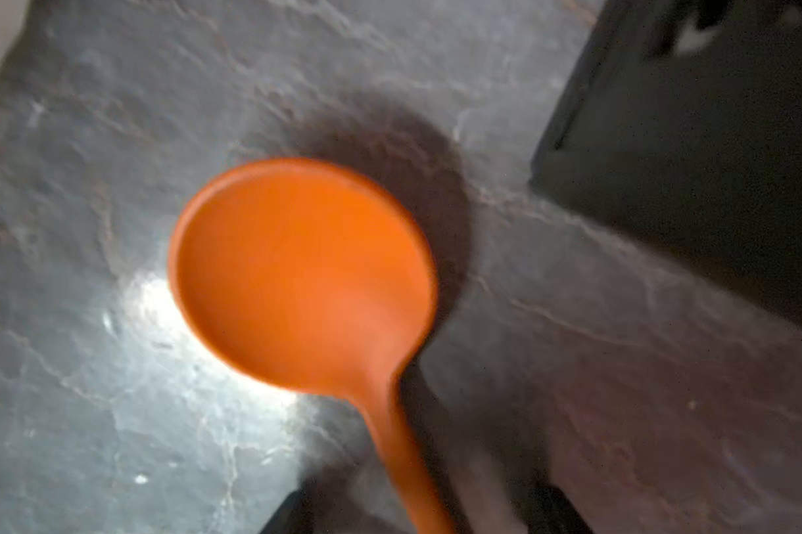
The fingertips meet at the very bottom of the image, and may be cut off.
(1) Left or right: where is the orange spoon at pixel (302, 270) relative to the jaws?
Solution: Looks like left.
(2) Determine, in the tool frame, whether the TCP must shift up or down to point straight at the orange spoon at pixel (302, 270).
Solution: Move up.
